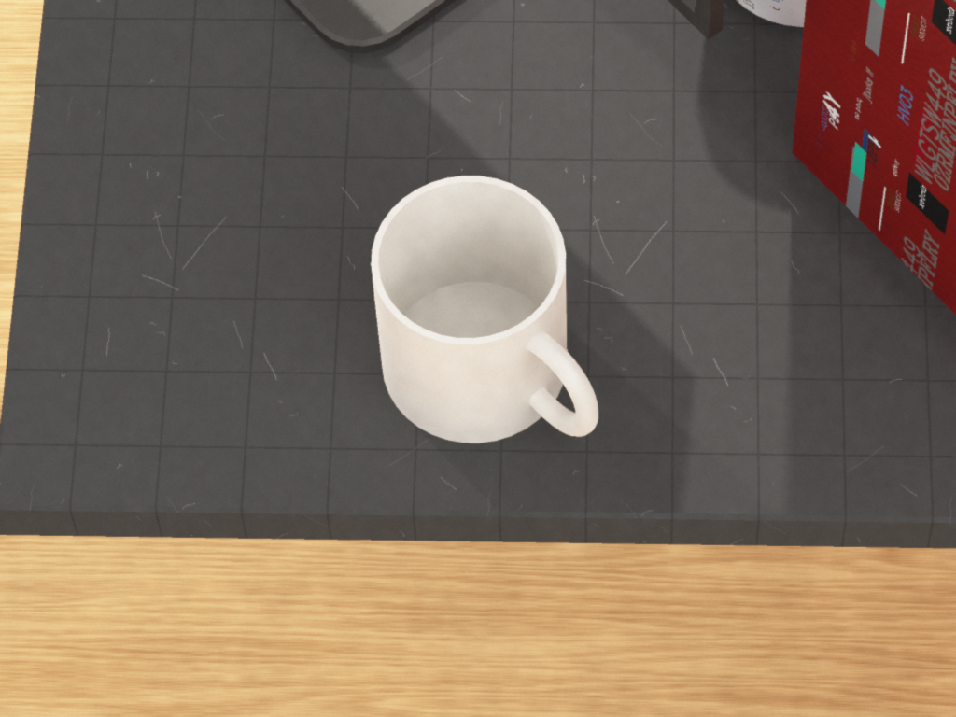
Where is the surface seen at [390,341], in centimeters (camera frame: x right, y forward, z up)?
(-3.8, 157.7, 0.7)

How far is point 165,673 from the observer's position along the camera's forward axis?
7.395ft

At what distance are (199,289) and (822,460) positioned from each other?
296mm

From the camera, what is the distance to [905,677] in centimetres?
223.9

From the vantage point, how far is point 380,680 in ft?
7.38

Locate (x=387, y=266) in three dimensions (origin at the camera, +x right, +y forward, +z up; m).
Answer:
(-0.040, 1.594, 0.040)

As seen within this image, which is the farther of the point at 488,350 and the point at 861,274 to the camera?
the point at 861,274

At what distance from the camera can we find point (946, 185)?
157.2 centimetres

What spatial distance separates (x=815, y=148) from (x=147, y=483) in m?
0.34

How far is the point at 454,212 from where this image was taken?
1.60 meters

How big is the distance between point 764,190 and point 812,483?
152 millimetres

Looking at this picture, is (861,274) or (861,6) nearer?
(861,6)

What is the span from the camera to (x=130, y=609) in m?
2.28

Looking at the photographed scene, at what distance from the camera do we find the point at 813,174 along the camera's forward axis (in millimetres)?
1682

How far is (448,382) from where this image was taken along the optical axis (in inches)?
61.95

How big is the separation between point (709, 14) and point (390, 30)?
218mm
